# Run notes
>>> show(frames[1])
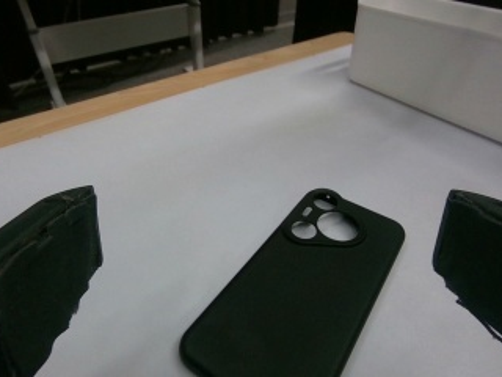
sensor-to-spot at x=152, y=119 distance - 0.369 m.
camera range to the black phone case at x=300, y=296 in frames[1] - 0.202 m.
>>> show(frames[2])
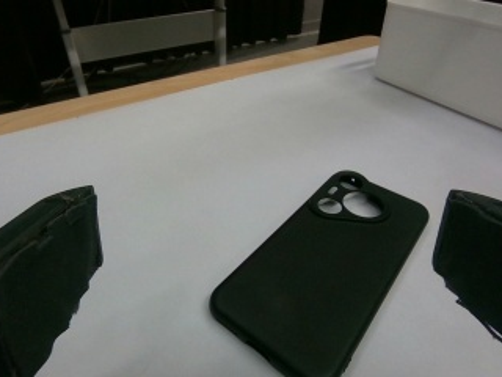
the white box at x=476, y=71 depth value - 0.362 m.
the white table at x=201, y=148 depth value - 0.322 m.
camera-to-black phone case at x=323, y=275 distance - 0.204 m.
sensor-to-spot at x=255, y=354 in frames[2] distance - 0.176 m.
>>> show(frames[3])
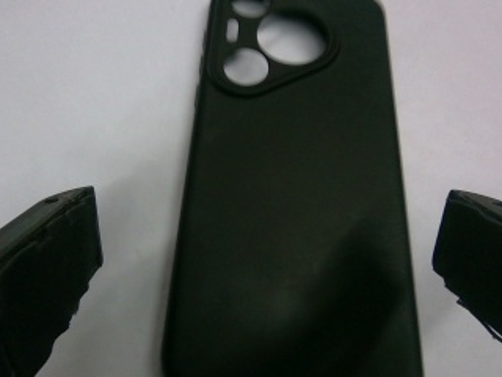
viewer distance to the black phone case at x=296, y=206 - 0.118 m.
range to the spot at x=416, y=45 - 0.150 m.
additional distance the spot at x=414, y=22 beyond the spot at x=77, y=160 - 0.036 m.
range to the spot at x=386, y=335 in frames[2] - 0.187 m.
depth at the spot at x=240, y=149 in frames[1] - 0.331 m.
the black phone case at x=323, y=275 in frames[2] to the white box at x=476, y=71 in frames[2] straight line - 0.302 m.
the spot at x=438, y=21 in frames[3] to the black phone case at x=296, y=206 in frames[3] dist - 0.113 m.
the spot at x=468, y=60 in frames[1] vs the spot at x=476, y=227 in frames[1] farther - The spot at x=468, y=60 in frames[1].
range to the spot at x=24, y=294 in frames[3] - 0.061 m.
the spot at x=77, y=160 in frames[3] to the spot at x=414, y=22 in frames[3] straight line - 0.154 m.
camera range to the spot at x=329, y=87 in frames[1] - 0.445 m.
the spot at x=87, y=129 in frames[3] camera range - 0.123 m.
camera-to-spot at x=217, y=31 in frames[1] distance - 2.407 m.
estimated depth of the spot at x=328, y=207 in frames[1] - 0.264 m.
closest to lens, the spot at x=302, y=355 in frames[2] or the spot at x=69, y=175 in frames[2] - The spot at x=302, y=355 in frames[2].
